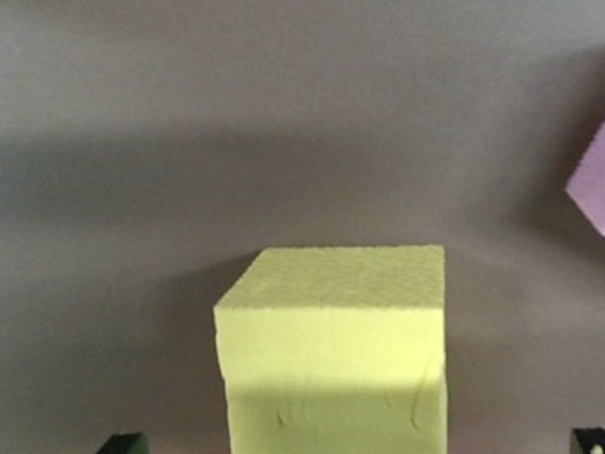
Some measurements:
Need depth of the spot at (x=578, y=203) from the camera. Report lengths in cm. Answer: 19.9 cm
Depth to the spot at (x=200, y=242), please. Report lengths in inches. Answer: 9.8 in
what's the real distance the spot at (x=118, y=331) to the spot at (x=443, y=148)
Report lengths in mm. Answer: 130 mm
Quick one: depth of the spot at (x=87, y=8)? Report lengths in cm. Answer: 23.7 cm
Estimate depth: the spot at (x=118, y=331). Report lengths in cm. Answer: 26.4 cm
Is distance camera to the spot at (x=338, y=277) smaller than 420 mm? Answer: yes
